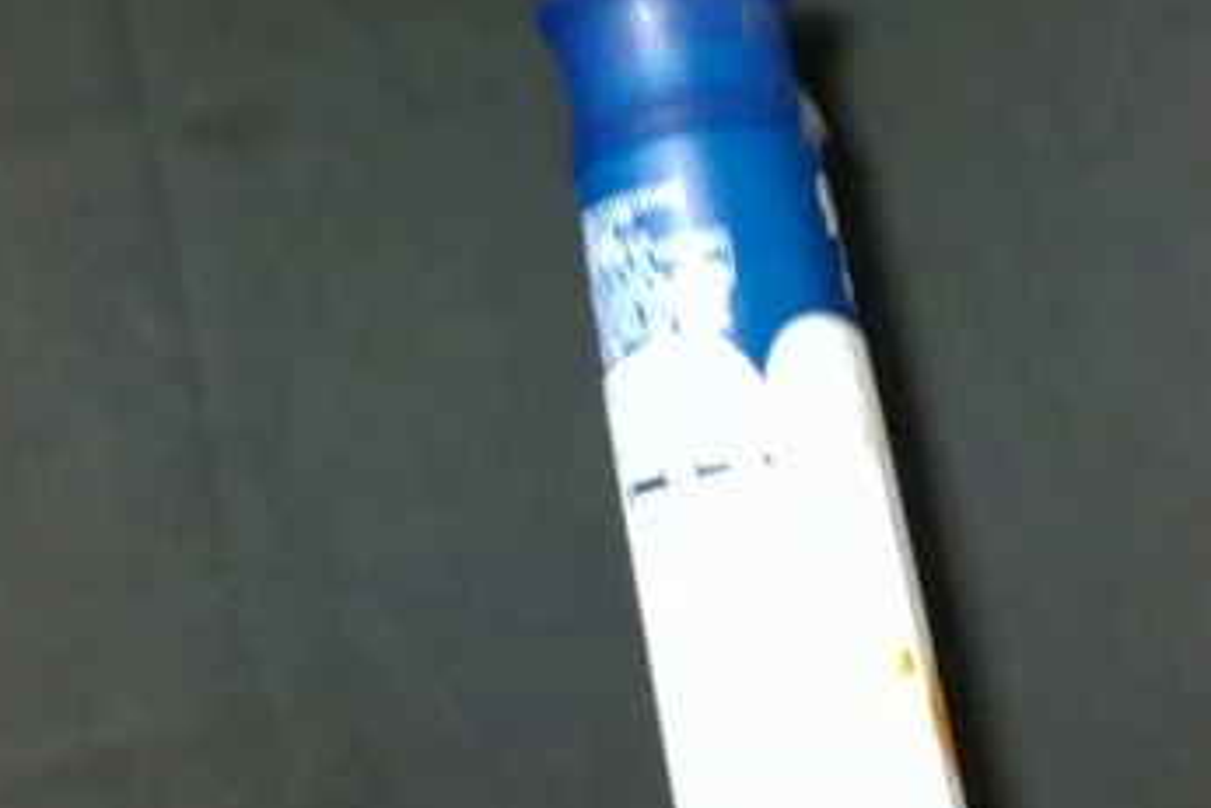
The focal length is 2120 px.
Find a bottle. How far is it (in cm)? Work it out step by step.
Location: (757, 610)
Edge pixels: (619, 472), (887, 423)
Apparent span = √((887 − 619)² + (472 − 423)²) = 272 px
True span ≈ 4.9 cm
Distance from the camera = focal length × true span / apparent span = 2120 × 4.9 / 272 = 38.2 cm
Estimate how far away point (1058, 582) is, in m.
0.406
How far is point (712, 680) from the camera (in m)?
0.365
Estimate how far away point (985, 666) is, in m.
0.403
